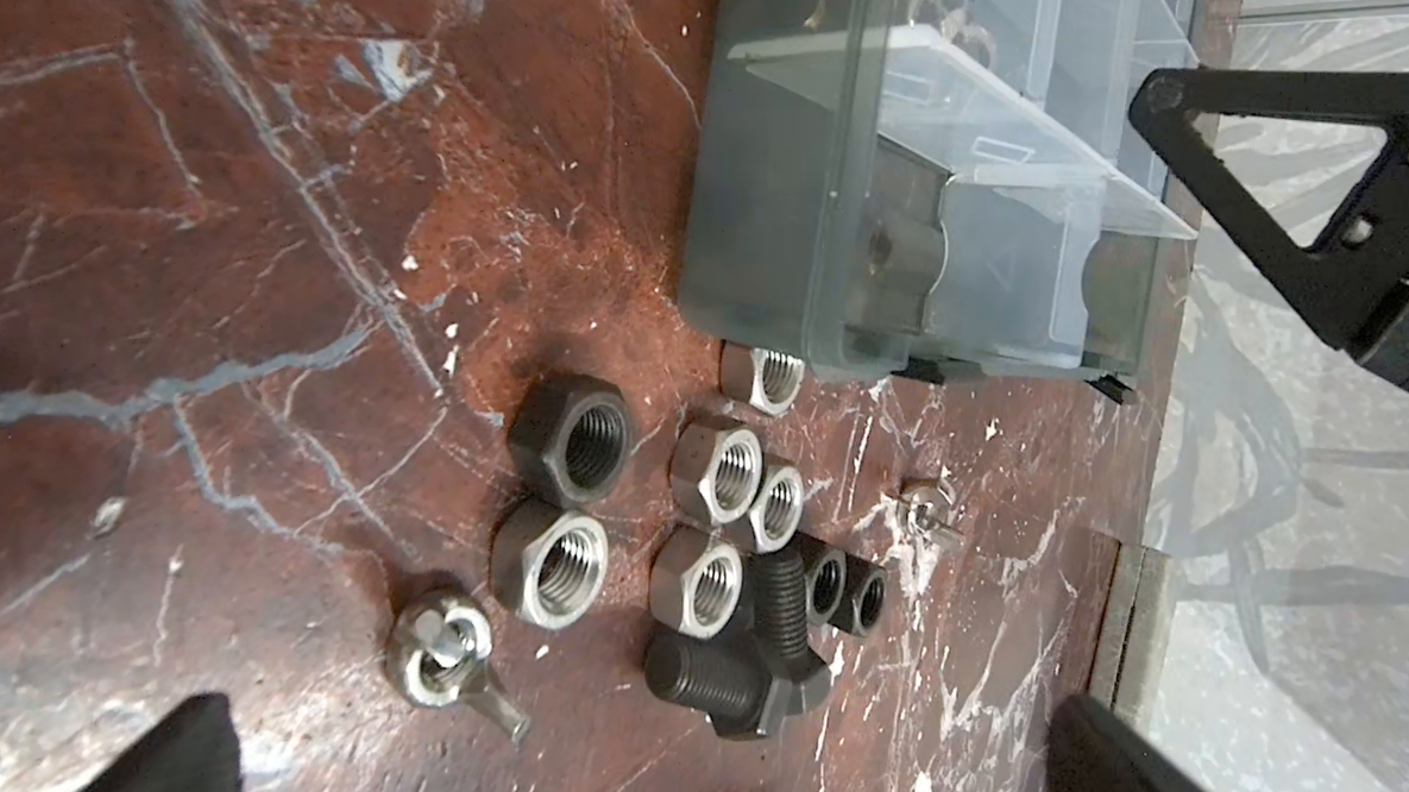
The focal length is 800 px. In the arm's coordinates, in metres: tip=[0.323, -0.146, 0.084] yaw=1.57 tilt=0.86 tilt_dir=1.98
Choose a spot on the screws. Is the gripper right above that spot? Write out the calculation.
Screws: pixel (717, 680)
Going straight down, the gripper lands at: (336, 545)
Offset right in the image ≈ 0.091 m
Offset up in the image ≈ -0.063 m
Image right, in the arm's axes = (cos(yaw), sin(yaw)) = (cos(1.57), sin(1.57)) = (0.001, 1.000)
Image up, in the arm's axes = (-sin(yaw), cos(yaw)) = (-1.000, 0.001)
Move = offset right × image right + offset up × image up = 0.091 × (0.001, 1.000) + (-0.063) × (-1.000, 0.001) = (0.063, 0.091) m
Goal = tip + move = (0.323, -0.146) + (0.063, 0.091) = (0.386, -0.055) m
Length of the move = √(0.063² + 0.091²) = 0.111 m
Lined up (within 0.02 m)? 0.111 ≥ 0.02, so no
